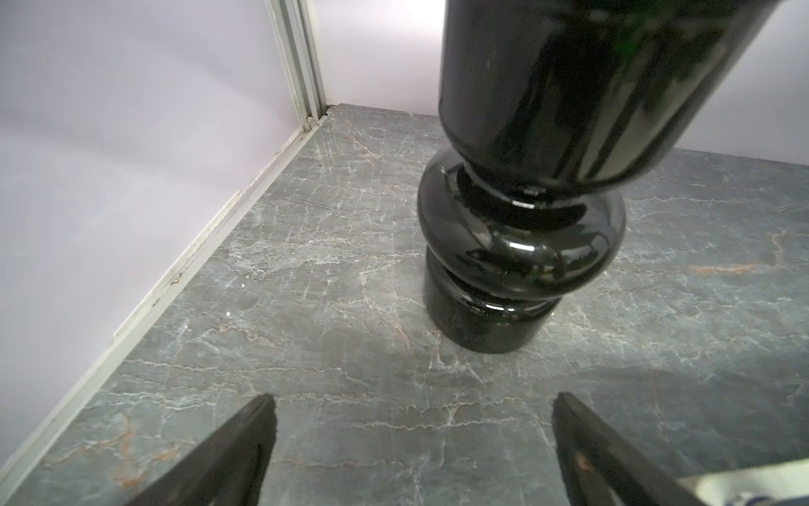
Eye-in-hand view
Prompt: How far are the pincers' tips from the glossy black pot at [521, 245]? Use centimetres. Tell me briefly.
Response: Straight-line range from the fingertips to the glossy black pot at [521, 245]: 7.5 centimeters.

